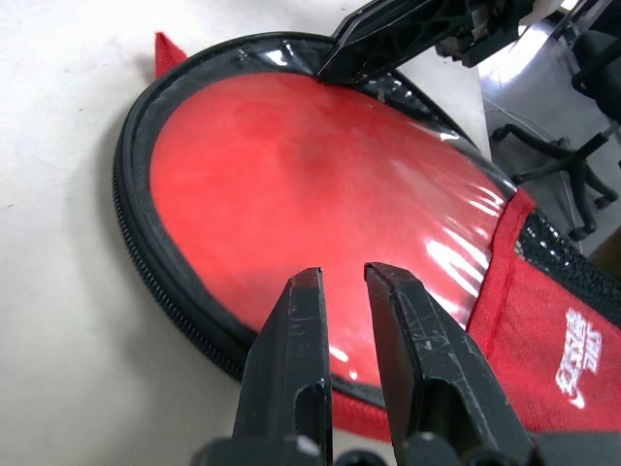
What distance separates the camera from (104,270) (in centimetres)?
12.1

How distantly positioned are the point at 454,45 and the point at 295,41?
0.084 metres

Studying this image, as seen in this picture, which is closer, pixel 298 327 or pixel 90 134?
pixel 298 327

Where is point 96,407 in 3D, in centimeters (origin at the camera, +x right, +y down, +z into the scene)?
(-5.9, 4.8, 10.5)

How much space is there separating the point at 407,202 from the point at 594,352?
0.102 m

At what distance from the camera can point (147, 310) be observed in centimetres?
11.8

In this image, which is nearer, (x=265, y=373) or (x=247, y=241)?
(x=265, y=373)

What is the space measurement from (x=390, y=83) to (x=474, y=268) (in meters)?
0.114

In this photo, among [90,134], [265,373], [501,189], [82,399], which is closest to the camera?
[265,373]

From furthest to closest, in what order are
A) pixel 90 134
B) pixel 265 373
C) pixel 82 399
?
pixel 90 134
pixel 82 399
pixel 265 373

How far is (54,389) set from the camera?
0.103m

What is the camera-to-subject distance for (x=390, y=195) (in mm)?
173

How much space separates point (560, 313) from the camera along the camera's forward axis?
164 mm

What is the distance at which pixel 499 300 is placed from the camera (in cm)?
15.8

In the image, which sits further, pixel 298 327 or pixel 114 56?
pixel 114 56

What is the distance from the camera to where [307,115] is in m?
0.182

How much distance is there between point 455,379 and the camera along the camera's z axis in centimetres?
6.0

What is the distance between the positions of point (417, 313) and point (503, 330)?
3.85 inches

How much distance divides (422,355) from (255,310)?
62 millimetres

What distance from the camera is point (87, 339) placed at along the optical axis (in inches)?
4.36

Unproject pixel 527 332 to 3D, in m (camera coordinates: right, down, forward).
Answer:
(0.088, 0.040, 0.153)

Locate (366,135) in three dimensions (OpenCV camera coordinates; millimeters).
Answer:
(28, -49, 190)

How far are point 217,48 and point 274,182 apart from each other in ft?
0.231
